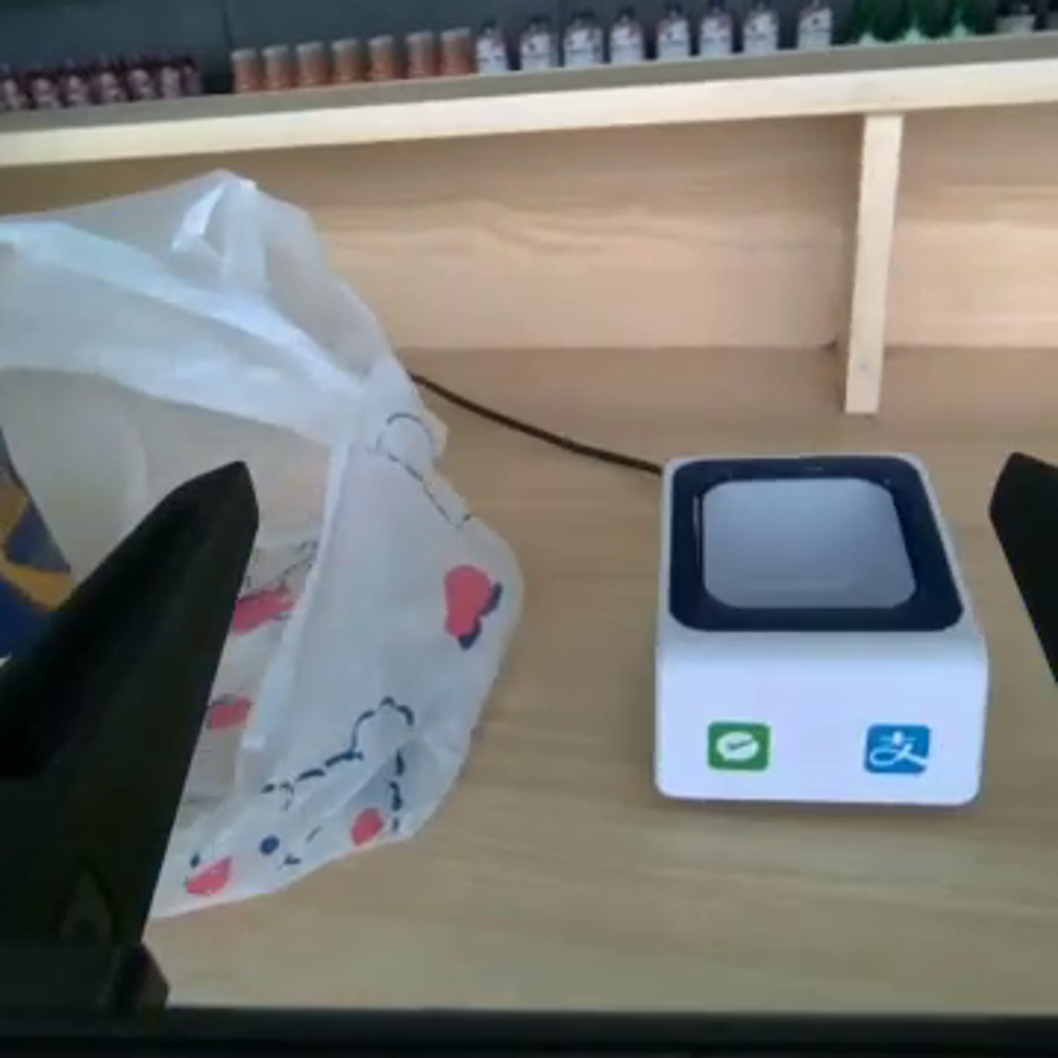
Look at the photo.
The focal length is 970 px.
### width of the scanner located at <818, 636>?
9.1 cm

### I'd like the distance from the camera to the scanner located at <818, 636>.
28.0 cm

